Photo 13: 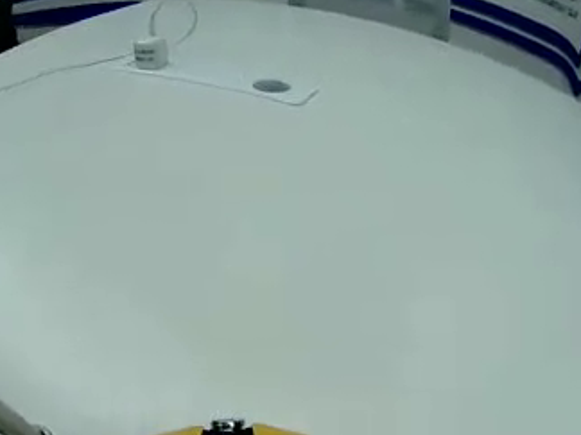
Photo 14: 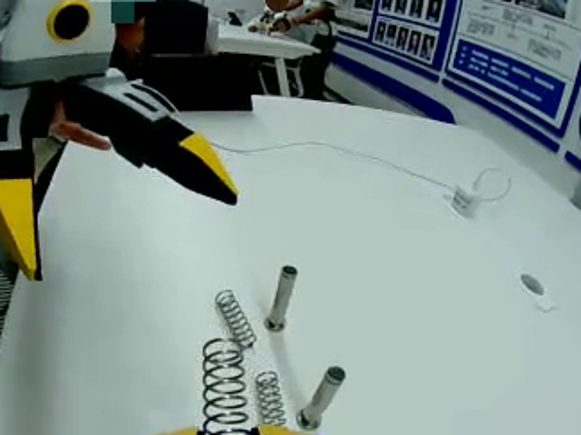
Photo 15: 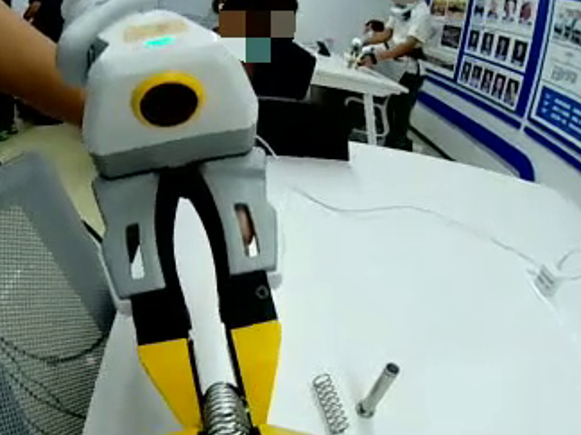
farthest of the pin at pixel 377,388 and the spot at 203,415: the pin at pixel 377,388
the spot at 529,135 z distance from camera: 2498 mm
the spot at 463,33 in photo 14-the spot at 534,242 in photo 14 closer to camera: the spot at 534,242 in photo 14
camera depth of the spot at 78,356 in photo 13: 148 mm
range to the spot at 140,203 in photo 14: 402 mm
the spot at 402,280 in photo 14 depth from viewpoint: 382 mm
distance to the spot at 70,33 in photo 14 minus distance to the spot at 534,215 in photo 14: -490 mm
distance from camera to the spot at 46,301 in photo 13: 168 mm
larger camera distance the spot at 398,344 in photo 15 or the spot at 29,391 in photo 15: the spot at 398,344 in photo 15
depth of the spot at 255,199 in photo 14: 458 mm
